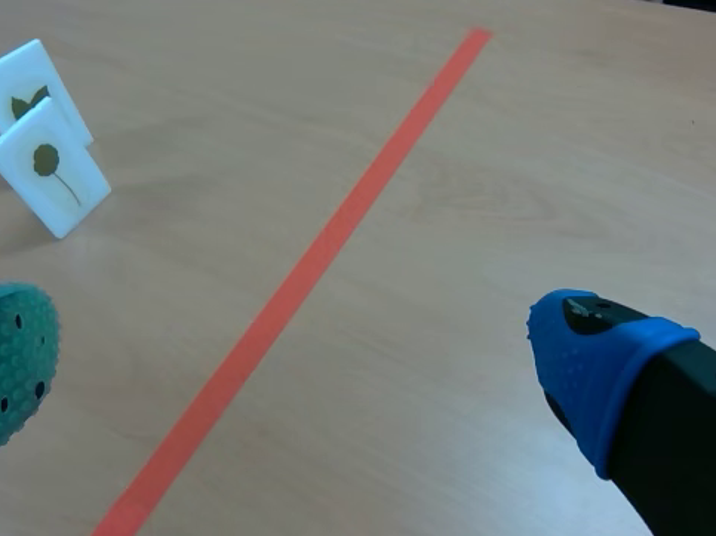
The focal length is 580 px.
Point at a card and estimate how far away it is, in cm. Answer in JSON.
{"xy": [40, 157], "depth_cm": 38.9}
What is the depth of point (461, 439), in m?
0.32
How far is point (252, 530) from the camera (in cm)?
29.8
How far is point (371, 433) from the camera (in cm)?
32.3
